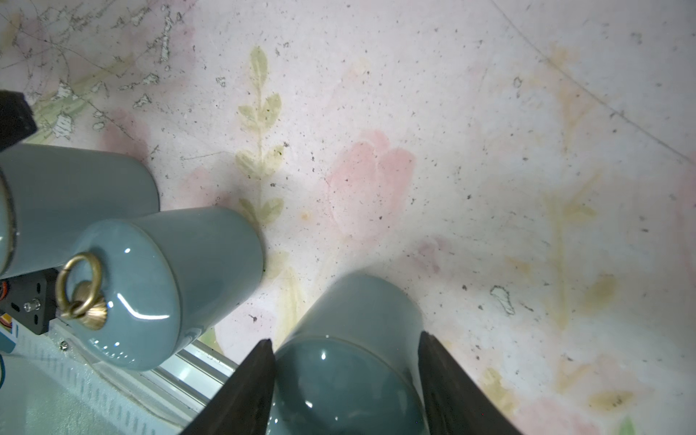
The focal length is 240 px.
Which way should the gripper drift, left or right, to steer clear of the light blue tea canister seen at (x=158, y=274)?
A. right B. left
A
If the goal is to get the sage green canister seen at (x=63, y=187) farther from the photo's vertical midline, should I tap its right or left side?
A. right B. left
A
